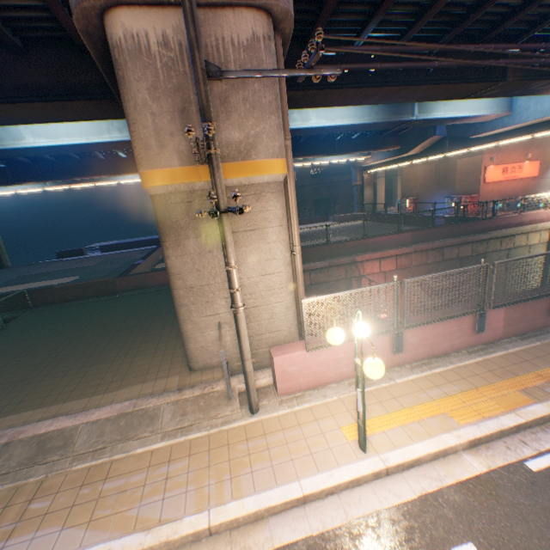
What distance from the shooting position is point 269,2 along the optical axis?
17.9 ft

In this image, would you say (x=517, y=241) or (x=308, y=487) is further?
(x=517, y=241)

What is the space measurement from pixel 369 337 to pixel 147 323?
8.40 meters

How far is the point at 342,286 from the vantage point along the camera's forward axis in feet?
58.3

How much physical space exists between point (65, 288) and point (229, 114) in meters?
13.7

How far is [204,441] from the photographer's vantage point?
5.20m

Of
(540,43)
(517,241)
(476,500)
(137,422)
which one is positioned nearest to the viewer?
(476,500)

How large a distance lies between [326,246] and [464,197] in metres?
21.2

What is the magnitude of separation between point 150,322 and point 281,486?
27.0 ft

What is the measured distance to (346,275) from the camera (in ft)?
57.8

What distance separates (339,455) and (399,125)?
1933 centimetres

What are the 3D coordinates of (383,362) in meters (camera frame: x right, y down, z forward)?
(2.57, 2.07, 6.51)

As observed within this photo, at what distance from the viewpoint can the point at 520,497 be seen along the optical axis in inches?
154

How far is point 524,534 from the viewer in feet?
11.5

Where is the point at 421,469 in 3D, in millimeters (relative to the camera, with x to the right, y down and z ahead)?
(2350, 3122, 4410)

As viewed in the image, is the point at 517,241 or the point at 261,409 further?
the point at 517,241

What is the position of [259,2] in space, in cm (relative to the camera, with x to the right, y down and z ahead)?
(-30, -538, 542)

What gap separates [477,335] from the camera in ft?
22.9

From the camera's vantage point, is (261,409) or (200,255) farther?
(200,255)

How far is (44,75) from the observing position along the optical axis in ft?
27.0

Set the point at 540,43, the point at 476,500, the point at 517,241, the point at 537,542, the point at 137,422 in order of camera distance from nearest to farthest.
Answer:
the point at 537,542, the point at 476,500, the point at 137,422, the point at 540,43, the point at 517,241

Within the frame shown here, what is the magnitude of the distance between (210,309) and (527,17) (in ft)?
49.8

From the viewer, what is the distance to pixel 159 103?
5.52m
